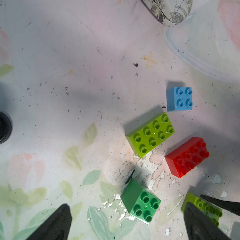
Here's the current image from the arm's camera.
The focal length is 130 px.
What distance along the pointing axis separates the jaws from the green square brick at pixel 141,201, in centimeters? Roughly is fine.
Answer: Something like 4 cm.
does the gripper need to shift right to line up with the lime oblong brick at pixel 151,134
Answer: yes
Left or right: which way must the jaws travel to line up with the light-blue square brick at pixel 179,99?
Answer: Right!
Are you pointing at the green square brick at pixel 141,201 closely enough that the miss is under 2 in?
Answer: no
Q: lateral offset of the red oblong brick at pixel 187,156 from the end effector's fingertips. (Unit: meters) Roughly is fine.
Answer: 0.09 m to the right, more or less.
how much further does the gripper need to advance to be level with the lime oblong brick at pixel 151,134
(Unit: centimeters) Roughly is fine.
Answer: 10 cm or so.
